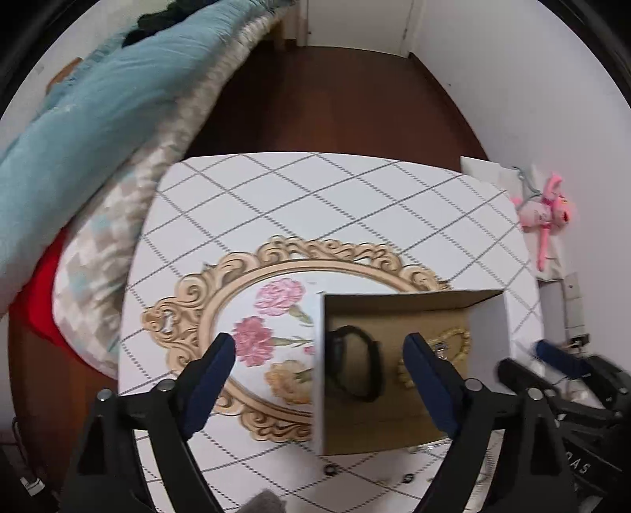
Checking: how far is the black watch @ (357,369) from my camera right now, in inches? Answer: 8.4 in.
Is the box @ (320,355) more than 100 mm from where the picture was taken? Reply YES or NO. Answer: YES.
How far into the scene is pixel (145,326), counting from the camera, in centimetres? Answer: 21.6 cm.
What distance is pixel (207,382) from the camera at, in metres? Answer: 0.080 m.
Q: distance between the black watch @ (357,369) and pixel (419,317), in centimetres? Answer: 8.4 cm.
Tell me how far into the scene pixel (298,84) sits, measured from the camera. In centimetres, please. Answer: 108.2 cm.
